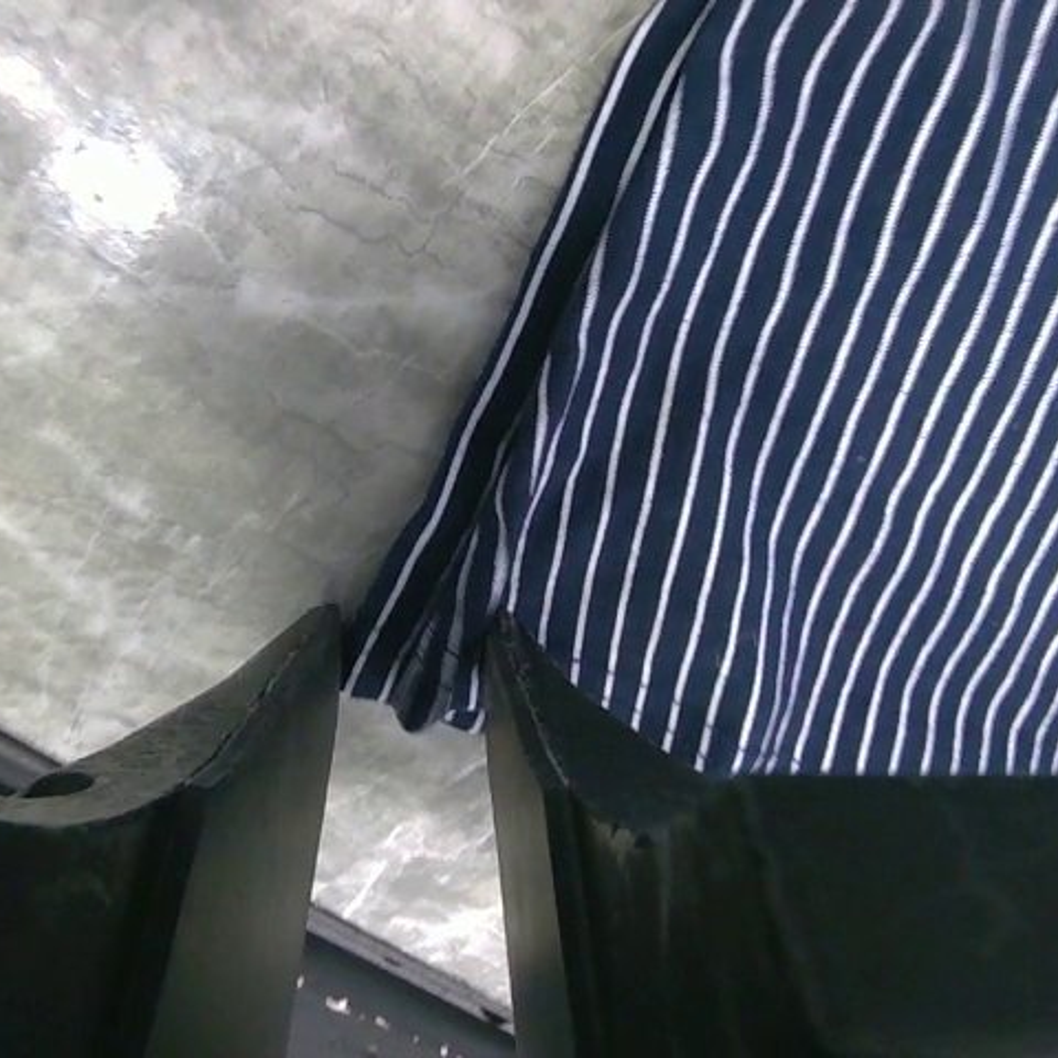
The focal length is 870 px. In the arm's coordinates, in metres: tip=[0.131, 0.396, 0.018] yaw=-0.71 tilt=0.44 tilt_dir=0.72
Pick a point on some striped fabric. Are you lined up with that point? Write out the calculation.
Striped fabric: pixel (787, 457)
Going straight down, the gripper lands at: (408, 629)
Offset right in the image ≈ 0.063 m
Offset up in the image ≈ 0.030 m
Image right, in the arm's axes = (cos(yaw), sin(yaw)) = (cos(-0.71), sin(-0.71)) = (0.758, -0.652)
Image up, in the arm's axes = (-sin(yaw), cos(yaw)) = (0.652, 0.758)
Move = offset right · image right + offset up · image up = 0.063 · (0.758, -0.652) + 0.030 · (0.652, 0.758) = (0.067, -0.018) m
Goal = tip + move = (0.131, 0.396) + (0.067, -0.018) = (0.198, 0.378) m
Length of the move = √(0.067² + (-0.018)²) = 0.069 m
Lined up (within 0.02 m)? 0.069 ≥ 0.02, so no
